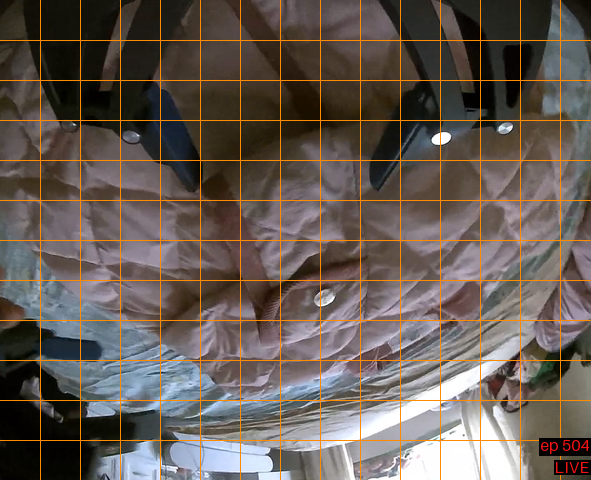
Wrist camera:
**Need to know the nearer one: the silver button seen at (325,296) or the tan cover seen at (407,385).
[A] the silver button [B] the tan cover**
[A] the silver button

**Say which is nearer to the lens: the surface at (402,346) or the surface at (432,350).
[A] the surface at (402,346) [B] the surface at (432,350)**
[A] the surface at (402,346)

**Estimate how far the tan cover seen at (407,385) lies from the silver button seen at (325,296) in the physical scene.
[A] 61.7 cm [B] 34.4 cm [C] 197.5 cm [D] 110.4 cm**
[A] 61.7 cm

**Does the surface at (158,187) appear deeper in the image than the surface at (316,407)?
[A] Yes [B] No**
[B] No

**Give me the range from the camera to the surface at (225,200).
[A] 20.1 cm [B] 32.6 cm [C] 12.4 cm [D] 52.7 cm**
[C] 12.4 cm

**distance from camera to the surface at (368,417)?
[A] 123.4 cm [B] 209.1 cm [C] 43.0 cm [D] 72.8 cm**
[D] 72.8 cm

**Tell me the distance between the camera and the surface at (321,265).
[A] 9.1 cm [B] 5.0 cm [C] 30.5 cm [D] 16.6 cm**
[D] 16.6 cm

